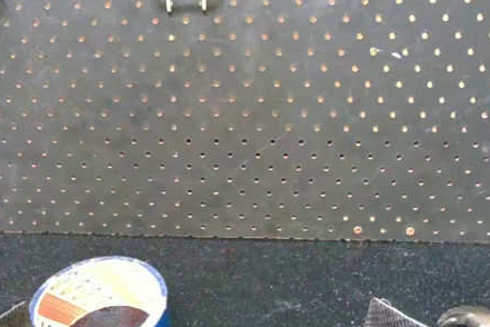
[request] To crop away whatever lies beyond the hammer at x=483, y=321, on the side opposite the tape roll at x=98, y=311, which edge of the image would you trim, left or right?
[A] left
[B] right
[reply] [B] right
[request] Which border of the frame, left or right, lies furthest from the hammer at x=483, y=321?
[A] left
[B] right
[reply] [A] left
